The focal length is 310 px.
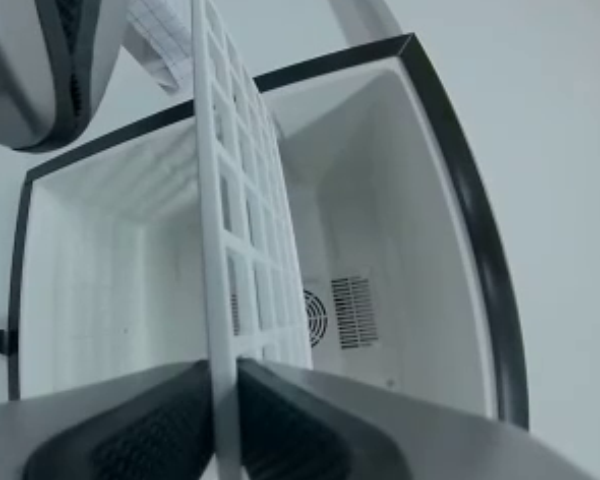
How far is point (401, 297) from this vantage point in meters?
0.379

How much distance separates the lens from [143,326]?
431mm

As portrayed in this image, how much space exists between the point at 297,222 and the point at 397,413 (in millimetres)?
364

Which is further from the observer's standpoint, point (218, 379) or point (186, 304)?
point (186, 304)

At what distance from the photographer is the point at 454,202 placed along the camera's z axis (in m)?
0.198

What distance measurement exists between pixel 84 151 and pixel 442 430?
365 millimetres

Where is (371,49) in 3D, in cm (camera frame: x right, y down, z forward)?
(6.5, -15.2, 23.0)

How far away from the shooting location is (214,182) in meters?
0.114

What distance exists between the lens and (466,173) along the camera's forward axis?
199 millimetres

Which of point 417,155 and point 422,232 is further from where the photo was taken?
point 422,232

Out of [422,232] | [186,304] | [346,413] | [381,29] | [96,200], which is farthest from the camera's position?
[381,29]

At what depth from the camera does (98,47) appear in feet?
0.196

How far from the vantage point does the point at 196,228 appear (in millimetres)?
457

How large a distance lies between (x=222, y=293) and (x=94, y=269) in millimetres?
355

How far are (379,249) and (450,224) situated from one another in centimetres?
20.2

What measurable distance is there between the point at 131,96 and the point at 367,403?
75.1 cm

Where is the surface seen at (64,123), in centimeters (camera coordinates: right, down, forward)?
(-5.1, -2.6, 5.1)

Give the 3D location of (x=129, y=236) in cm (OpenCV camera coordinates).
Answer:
(-26.6, -0.2, 43.3)

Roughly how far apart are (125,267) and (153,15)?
1011 mm

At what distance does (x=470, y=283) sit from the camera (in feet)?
0.610

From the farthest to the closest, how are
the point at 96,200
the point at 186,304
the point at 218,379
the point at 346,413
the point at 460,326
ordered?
the point at 186,304 → the point at 96,200 → the point at 460,326 → the point at 218,379 → the point at 346,413

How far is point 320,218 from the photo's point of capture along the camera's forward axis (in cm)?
42.2
